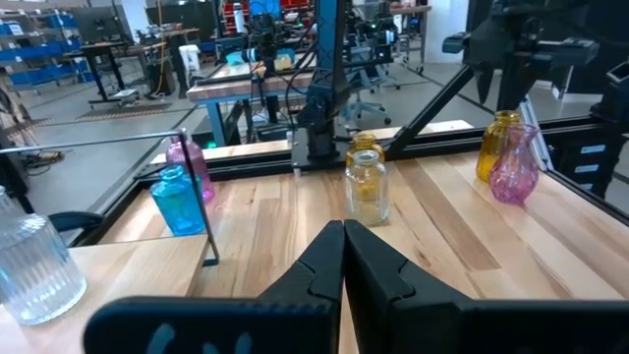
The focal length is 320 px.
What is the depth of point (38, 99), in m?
5.139
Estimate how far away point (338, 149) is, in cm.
64.1
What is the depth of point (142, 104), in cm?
481.2
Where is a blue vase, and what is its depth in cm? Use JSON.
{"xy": [171, 191], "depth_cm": 44.6}
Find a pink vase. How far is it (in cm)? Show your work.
Location: (514, 175)
Edges: (514, 125), (514, 203)
Size in the image = 203 − 125 = 78 px
Actual size ≈ 11.1 cm
Depth = focal length × actual size ÷ size in the image = 320 × 11.1 ÷ 78 = 45.5 cm
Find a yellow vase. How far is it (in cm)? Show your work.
Location: (507, 117)
Edges: (476, 173), (510, 111)
Size in the image = √((510 − 476)² + (173 − 111)²) = 71 px
Actual size ≈ 11.3 cm
Depth = focal length × actual size ÷ size in the image = 320 × 11.3 ÷ 71 = 50.9 cm
